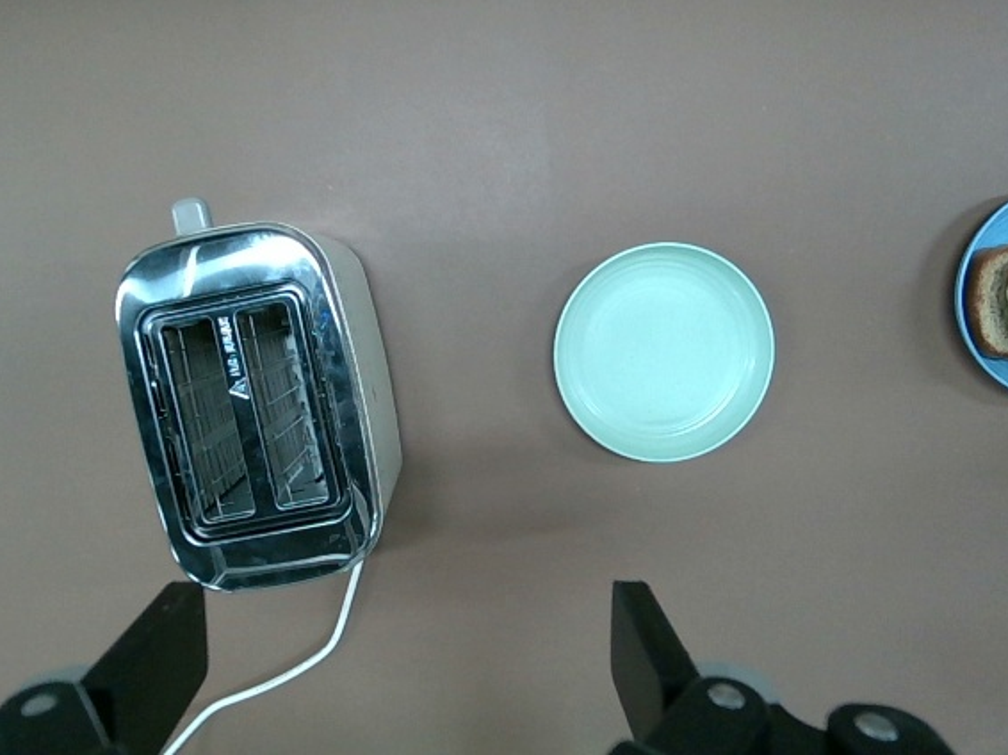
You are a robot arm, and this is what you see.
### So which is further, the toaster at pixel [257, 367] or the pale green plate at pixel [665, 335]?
the pale green plate

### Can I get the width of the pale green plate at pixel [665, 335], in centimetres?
19.8 centimetres

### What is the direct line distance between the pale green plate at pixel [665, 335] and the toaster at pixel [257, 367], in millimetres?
368 millimetres

